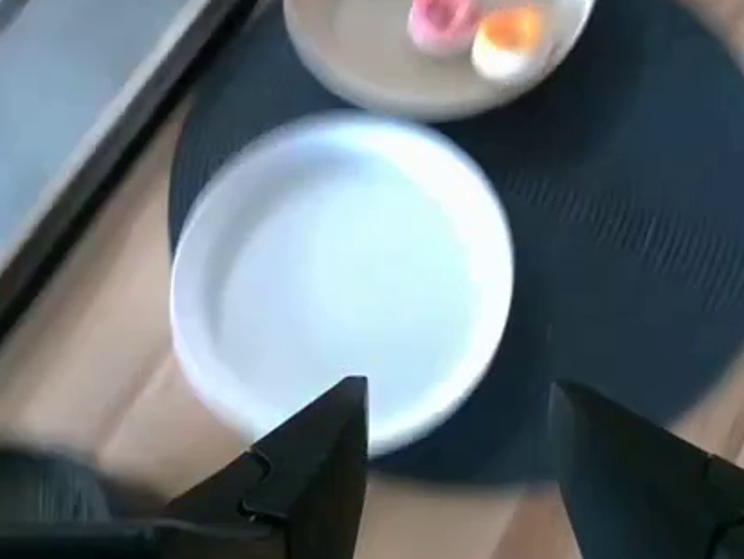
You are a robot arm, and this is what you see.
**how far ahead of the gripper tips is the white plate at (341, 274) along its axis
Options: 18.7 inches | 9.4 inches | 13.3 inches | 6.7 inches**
9.4 inches

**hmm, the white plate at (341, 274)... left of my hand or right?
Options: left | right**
left

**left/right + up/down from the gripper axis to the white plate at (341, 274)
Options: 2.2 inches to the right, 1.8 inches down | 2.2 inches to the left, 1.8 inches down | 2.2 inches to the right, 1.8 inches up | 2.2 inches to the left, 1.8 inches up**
2.2 inches to the left, 1.8 inches down

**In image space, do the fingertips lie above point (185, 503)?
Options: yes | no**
yes

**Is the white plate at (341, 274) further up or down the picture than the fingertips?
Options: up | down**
up

